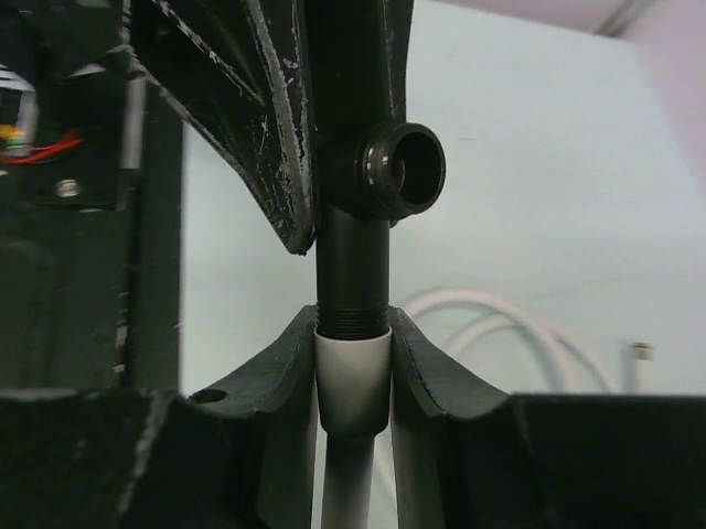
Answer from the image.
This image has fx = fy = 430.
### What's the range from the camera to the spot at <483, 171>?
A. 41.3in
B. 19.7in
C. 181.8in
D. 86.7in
B. 19.7in

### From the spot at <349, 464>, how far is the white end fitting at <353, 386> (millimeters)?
25mm

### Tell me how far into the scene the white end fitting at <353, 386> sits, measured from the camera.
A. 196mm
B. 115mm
B. 115mm

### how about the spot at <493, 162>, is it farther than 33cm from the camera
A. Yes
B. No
A. Yes

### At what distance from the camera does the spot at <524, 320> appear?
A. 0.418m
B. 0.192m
A. 0.418m

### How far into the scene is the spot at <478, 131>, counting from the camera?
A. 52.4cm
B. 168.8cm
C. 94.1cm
A. 52.4cm

